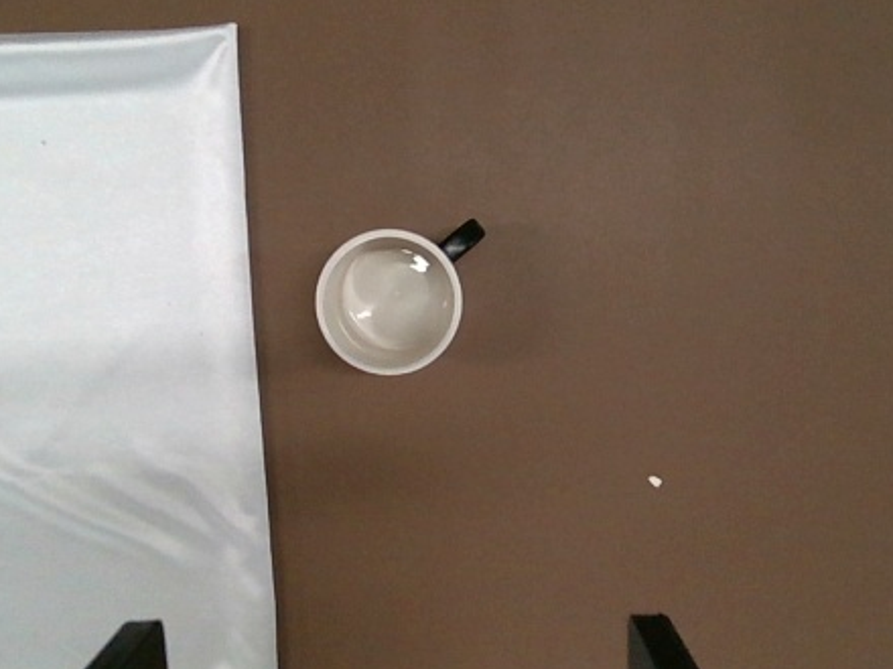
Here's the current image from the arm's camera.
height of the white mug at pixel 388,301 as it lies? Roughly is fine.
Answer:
6 cm
